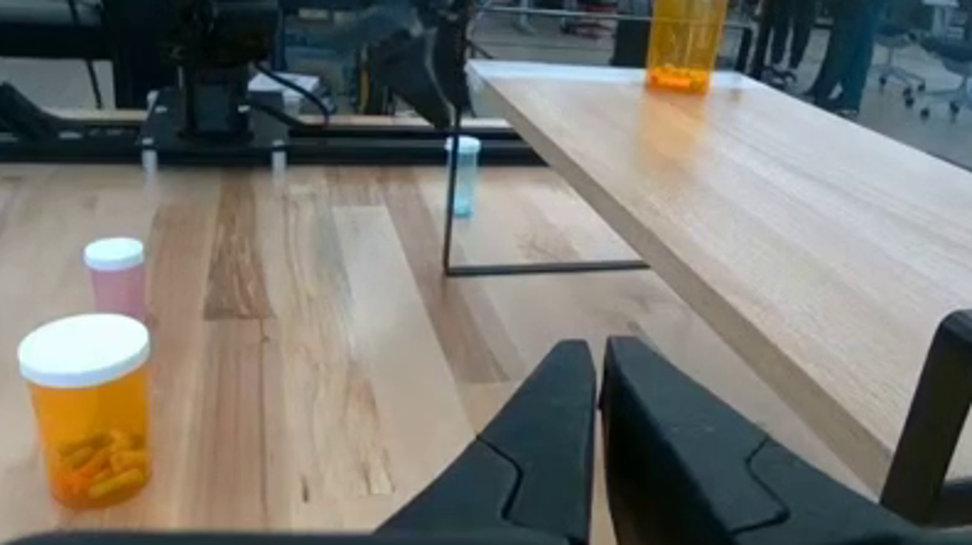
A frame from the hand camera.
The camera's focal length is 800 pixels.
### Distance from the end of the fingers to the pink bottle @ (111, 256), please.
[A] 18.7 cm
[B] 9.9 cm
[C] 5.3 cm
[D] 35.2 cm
[D] 35.2 cm

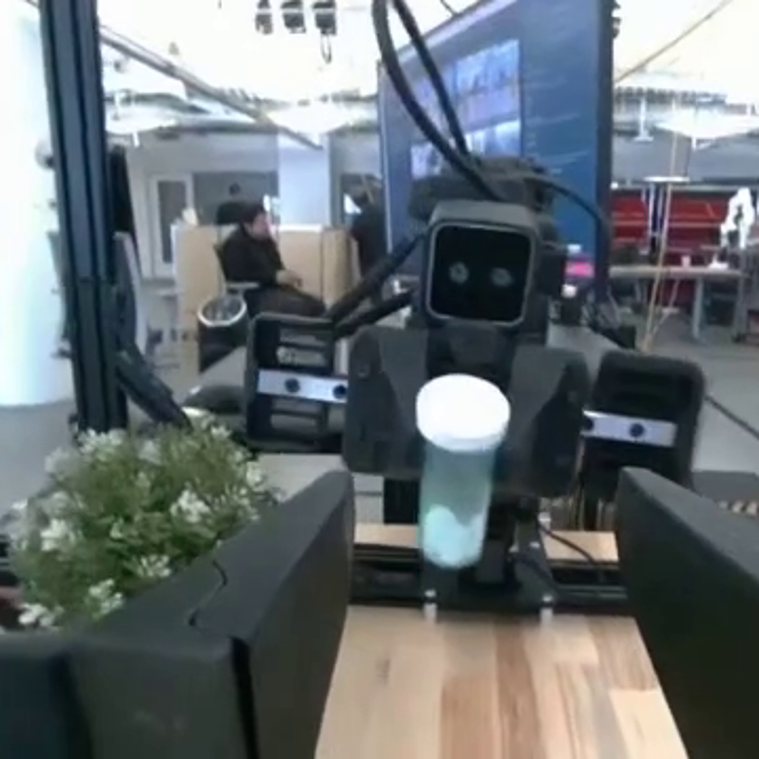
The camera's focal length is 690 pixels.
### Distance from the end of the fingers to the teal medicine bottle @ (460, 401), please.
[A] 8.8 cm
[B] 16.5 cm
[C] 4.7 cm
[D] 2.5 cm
[A] 8.8 cm

